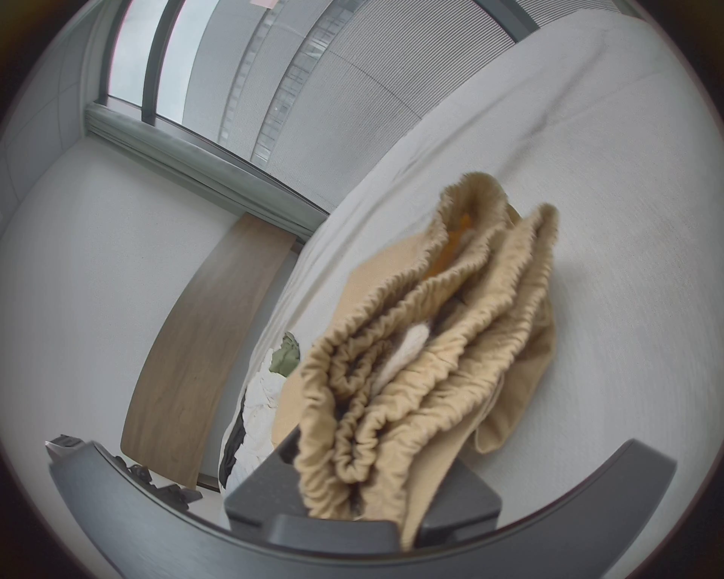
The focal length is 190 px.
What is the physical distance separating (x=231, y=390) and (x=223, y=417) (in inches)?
5.15

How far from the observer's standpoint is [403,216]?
10.43 inches

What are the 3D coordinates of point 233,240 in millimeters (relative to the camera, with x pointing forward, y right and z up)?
(1006, -746, 295)

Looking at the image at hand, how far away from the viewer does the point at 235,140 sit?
0.837 metres

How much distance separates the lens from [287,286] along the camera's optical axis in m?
0.979

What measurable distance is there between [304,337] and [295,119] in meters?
1.010

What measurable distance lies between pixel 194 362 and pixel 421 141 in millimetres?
1173

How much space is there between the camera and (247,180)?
35.86 inches

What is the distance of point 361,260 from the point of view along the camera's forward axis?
1.065ft

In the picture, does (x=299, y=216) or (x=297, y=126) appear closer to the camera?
(x=297, y=126)

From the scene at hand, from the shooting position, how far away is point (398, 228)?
262 mm

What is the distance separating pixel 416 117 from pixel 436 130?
1.547ft

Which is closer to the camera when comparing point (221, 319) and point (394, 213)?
point (394, 213)

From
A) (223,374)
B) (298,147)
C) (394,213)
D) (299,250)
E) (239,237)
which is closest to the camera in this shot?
(394,213)

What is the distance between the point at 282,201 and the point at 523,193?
115.5cm

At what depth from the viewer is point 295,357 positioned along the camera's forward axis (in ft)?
1.144

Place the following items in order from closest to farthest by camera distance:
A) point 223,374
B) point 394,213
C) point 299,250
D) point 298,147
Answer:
point 394,213, point 223,374, point 298,147, point 299,250

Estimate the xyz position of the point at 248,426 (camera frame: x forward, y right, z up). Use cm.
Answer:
(28.1, -20.4, -24.6)

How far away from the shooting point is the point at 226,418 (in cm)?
67.2

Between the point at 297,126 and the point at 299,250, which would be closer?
the point at 297,126

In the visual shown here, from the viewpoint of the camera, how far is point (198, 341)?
733 mm

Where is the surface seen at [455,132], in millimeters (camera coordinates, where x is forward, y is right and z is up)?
(264, 165, 277)

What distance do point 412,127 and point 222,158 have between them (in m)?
1.062
